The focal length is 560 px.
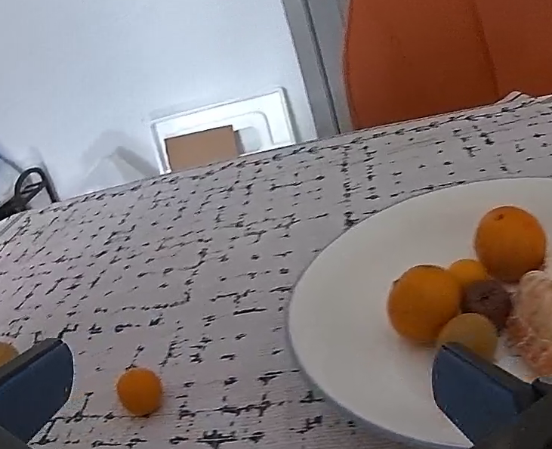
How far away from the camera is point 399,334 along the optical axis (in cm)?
26.7

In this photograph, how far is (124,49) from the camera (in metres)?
1.764

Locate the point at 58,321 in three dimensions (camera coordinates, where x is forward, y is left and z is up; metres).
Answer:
(0.379, 0.155, -0.070)

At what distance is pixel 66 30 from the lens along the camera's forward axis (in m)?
1.744

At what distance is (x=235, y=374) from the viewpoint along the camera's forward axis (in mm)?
294

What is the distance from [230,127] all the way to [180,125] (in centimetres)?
17.5

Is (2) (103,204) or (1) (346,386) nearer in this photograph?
(1) (346,386)

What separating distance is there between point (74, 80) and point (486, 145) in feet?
5.506

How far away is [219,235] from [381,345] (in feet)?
0.672

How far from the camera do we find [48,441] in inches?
10.85

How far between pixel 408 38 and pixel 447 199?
0.504 metres

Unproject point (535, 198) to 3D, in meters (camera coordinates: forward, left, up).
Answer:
(0.307, -0.152, 0.014)

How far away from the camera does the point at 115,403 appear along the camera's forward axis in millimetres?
295

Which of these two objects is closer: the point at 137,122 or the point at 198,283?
the point at 198,283

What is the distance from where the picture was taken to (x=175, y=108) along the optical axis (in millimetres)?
1840

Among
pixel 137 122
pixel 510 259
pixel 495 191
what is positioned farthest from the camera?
pixel 137 122

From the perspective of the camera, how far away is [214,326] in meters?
0.338

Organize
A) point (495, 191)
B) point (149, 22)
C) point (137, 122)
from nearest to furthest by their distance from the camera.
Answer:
point (495, 191) → point (149, 22) → point (137, 122)

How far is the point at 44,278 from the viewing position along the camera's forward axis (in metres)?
0.459

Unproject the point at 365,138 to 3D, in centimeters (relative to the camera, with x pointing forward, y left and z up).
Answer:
(56.5, -9.2, 8.7)

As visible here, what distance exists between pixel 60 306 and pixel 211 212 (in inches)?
6.15

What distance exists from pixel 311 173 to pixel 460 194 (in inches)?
7.72
